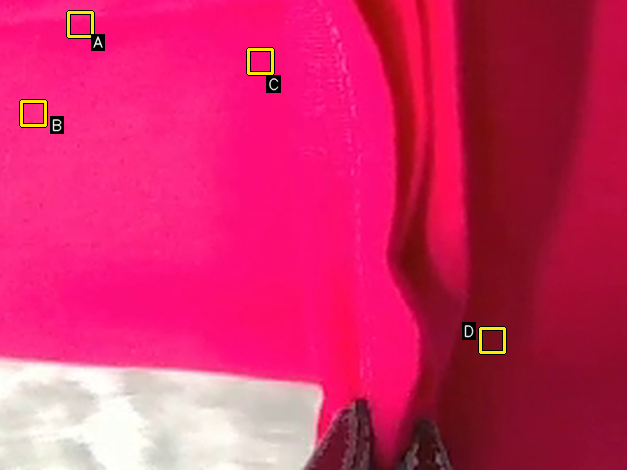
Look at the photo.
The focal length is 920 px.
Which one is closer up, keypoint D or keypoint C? It's keypoint D.
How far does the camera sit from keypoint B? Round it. Its depth is about 30 cm.
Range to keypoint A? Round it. Roughly 28 cm from the viewpoint.
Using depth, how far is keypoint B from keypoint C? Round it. Around 9 cm, point to point.
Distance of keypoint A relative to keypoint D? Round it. Just about 16 cm.
